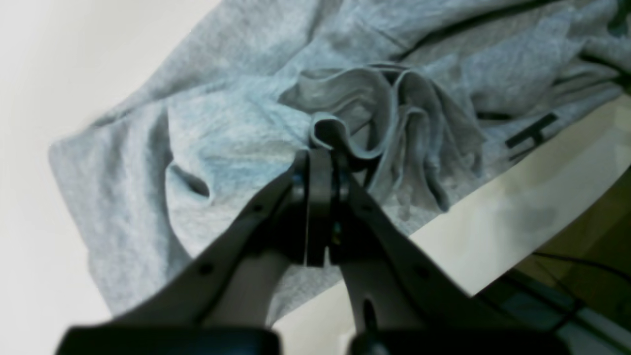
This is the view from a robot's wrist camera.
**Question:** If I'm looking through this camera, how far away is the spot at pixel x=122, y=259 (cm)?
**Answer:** 16.1

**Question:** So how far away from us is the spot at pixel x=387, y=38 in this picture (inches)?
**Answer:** 6.0

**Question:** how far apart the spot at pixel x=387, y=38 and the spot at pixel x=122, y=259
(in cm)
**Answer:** 20.4

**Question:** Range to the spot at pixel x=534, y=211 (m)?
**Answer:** 0.185

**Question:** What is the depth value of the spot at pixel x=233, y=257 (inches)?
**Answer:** 2.6

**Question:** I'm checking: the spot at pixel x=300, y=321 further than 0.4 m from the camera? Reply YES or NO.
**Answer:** NO

